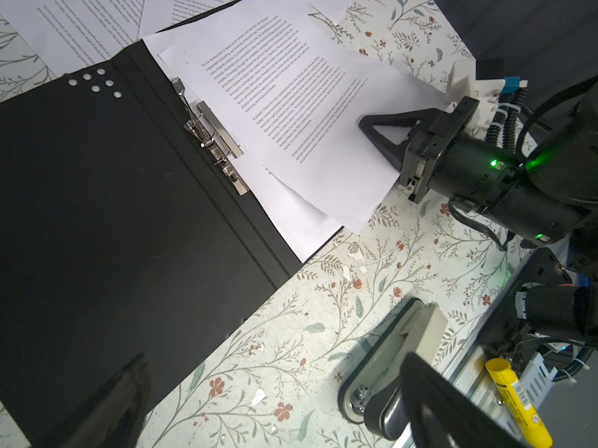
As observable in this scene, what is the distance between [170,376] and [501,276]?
453 millimetres

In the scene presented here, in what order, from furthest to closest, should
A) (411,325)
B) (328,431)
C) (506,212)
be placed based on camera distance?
(411,325)
(328,431)
(506,212)

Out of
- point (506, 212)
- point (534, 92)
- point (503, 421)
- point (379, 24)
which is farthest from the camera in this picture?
point (534, 92)

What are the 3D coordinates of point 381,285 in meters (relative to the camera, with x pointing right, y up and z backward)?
(0.102, -0.072, -0.328)

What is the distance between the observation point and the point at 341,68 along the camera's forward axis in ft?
1.221

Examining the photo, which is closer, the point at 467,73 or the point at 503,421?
the point at 467,73

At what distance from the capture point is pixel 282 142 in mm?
315

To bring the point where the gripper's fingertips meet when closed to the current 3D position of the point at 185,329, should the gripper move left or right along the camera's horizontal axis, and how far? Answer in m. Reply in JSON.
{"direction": "left", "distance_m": 0.104}

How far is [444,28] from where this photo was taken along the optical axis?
1.538 ft

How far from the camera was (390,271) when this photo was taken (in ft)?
1.102

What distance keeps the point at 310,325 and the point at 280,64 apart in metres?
0.315

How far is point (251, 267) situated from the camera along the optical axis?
10.79 inches

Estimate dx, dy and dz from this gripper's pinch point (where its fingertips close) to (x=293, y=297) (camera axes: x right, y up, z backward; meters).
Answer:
(0.002, -0.027, -0.193)

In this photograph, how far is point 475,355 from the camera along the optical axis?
35.6 centimetres

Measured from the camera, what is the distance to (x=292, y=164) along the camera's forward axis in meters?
0.314

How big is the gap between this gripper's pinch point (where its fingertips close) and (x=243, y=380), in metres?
0.193

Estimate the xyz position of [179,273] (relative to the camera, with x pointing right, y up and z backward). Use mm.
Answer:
(-123, -48, -247)

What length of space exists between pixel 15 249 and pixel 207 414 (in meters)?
0.229

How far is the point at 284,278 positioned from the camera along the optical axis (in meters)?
0.285

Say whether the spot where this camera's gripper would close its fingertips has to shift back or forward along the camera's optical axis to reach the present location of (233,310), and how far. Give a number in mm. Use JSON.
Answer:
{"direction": "forward", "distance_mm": 166}

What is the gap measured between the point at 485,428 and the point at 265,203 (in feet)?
0.826

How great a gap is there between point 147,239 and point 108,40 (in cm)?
22.2

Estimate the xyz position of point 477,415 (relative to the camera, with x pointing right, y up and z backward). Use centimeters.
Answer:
(4.6, -4.6, -7.0)

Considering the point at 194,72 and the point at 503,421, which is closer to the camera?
the point at 194,72

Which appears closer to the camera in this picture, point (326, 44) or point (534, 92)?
point (326, 44)

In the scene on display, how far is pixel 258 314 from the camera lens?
0.270m

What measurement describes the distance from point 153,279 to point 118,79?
211mm
